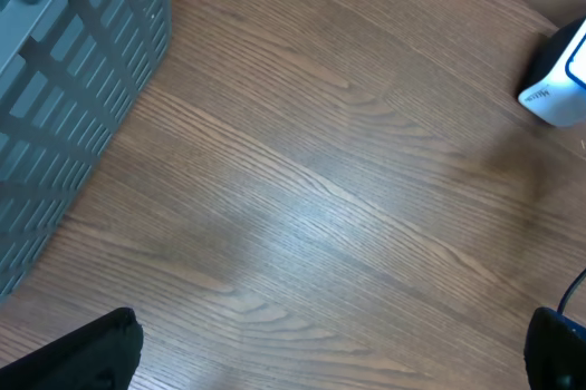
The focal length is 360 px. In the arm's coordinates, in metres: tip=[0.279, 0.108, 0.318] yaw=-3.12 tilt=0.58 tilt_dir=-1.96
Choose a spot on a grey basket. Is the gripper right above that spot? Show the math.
Grey basket: at (60, 57)
Spot straight below the gripper: (242, 250)
Offset right in the image ≈ -0.111 m
Offset up in the image ≈ 0.116 m
Image right, in the arm's axes = (cos(yaw), sin(yaw)) = (cos(-3.12), sin(-3.12)) = (-1.000, -0.022)
Image up, in the arm's axes = (-sin(yaw), cos(yaw)) = (0.022, -1.000)
Move = offset right × image right + offset up × image up = -0.111 × (-1.000, -0.022) + 0.116 × (0.022, -1.000) = (0.114, -0.114) m
Target = tip + move = (0.279, 0.108) + (0.114, -0.114) = (0.393, -0.006) m
Distance to move = √(0.114² + (-0.114)²) = 0.161 m
Lined up (within 0.02 m)? 0.161 ≥ 0.02, so no
